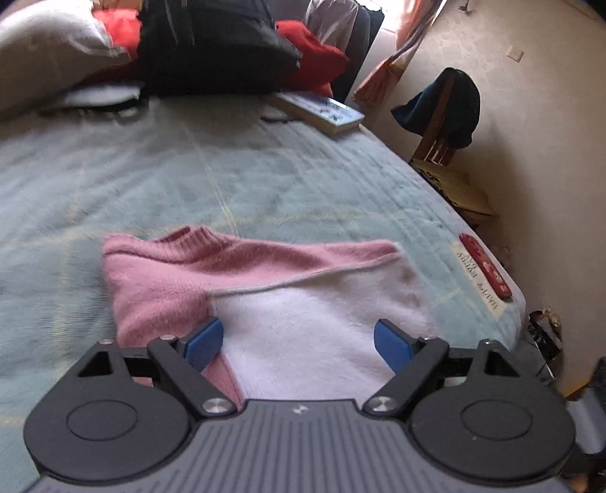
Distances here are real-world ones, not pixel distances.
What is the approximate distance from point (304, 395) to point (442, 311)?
0.810 ft

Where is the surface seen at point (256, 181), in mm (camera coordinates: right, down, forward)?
(-54, -93, 338)

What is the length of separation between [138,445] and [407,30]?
86.05 inches

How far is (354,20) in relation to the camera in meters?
1.34

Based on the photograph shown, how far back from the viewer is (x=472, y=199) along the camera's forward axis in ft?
3.79

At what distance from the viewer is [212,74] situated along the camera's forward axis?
449 mm

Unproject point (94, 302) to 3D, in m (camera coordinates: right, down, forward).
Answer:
(-0.147, 0.032, 0.161)

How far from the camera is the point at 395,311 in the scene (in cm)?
21.8

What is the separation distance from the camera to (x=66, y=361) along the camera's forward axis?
12.6 centimetres

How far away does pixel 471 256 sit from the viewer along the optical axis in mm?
472

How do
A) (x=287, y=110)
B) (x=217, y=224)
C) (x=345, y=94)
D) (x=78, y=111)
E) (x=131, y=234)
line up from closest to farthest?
(x=131, y=234) < (x=217, y=224) < (x=78, y=111) < (x=287, y=110) < (x=345, y=94)

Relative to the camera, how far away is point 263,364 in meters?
0.14

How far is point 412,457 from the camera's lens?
0.04 m

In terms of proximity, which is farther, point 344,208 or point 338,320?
point 344,208

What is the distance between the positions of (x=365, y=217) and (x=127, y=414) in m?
0.37

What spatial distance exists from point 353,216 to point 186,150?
0.24m

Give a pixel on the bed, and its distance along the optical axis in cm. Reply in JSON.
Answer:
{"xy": [264, 182], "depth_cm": 34.4}

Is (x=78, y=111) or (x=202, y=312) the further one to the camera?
(x=78, y=111)
